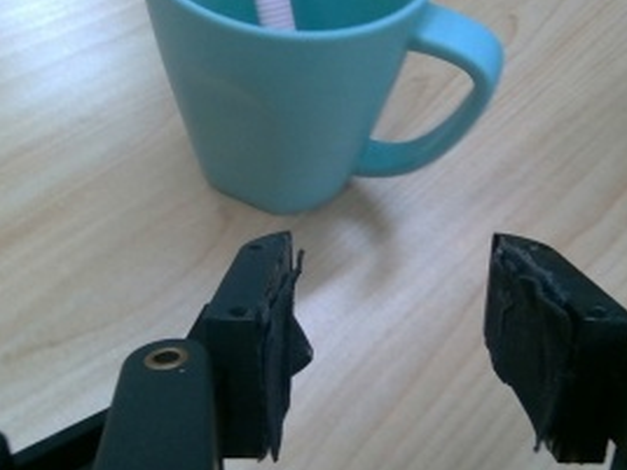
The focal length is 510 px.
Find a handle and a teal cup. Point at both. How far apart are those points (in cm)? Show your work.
Handle: pixel (452, 38), depth ≈ 14.9 cm
Teal cup: pixel (281, 92), depth ≈ 14.8 cm
Difference across the image ≈ 5.3 cm
Depth difference = 14.9 - 14.8 = 0.1 cm
Straight-line distance = √(difference across the image² + depth difference²) = √(5.3² + 0.1²) = 5.3 cm
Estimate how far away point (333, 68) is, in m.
0.141
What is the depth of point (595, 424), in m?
0.080
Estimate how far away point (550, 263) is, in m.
0.092
